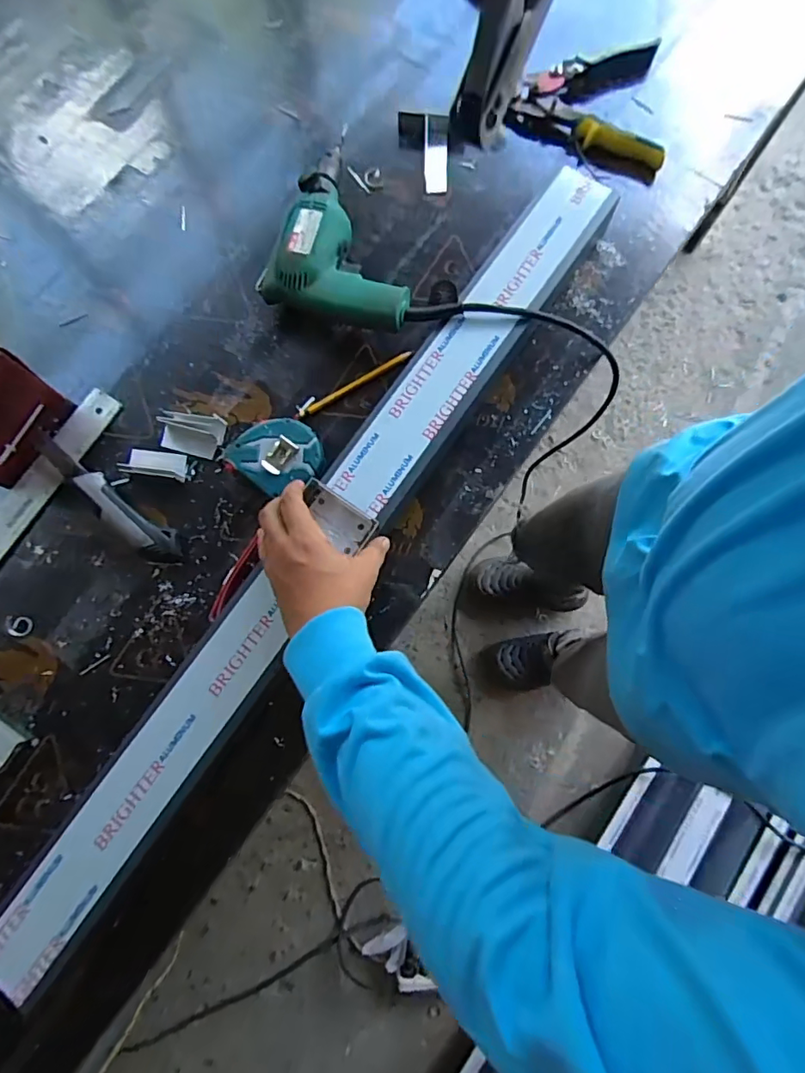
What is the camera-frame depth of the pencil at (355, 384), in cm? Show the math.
Edges: (298, 416), (412, 354)
Physical size parallel to the image plane ≈ 13.9 cm
Apparent size = √((412 − 298)² + (416 − 354)²) = 130 px
Focal length ≈ 530 px
Depth = focal length × physical size ÷ apparent size = 530 × 13.9 ÷ 130 = 56.7 cm
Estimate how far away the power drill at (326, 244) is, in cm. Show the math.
Edges: (337, 145), (337, 321)
Physical size parallel to the image plane ≈ 18.9 cm
Apparent size = 321 − 145 = 176 px
Depth = focal length × physical size ÷ apparent size = 530 × 18.9 ÷ 176 = 56.9 cm
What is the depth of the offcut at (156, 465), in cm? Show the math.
Edges: (119, 465), (191, 477)
Physical size parallel to the image plane ≈ 7.5 cm
Apparent size = √((191 − 119)² + (477 − 465)²) = 73 px
Depth = focal length × physical size ÷ apparent size = 530 × 7.5 ÷ 73 = 54.5 cm
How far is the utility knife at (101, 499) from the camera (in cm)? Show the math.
Edges: (38, 444), (180, 561)
Physical size parallel to the image plane ≈ 18.8 cm
Apparent size = √((180 − 38)² + (561 − 444)²) = 184 px
Depth = focal length × physical size ÷ apparent size = 530 × 18.8 ÷ 184 = 54.2 cm
